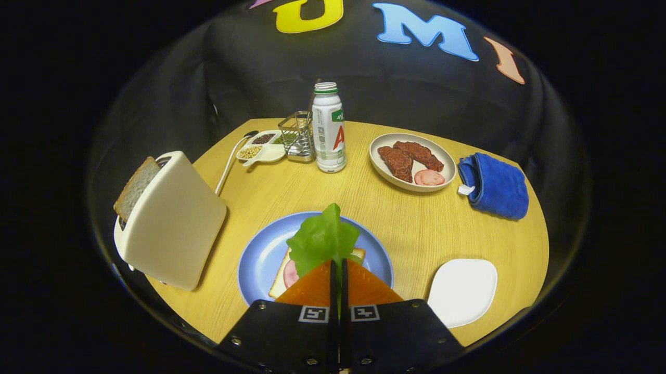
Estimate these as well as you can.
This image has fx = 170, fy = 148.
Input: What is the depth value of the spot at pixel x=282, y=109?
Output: 60.2cm
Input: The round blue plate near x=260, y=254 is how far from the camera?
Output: 20.7cm
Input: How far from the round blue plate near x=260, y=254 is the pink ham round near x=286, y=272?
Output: 5.3cm
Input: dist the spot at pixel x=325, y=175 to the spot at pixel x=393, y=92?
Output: 42.9cm
